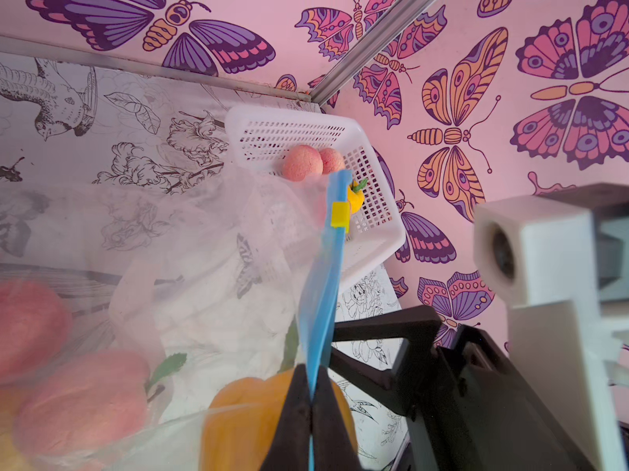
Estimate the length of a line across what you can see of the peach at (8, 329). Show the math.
True size ≈ 7.9 cm
Opposite edges: (5, 281), (12, 379)
Size in the image = √((12 − 5)² + (379 − 281)²) = 98 px
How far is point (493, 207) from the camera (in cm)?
9.8
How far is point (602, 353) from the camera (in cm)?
7.8
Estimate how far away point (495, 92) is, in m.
0.486
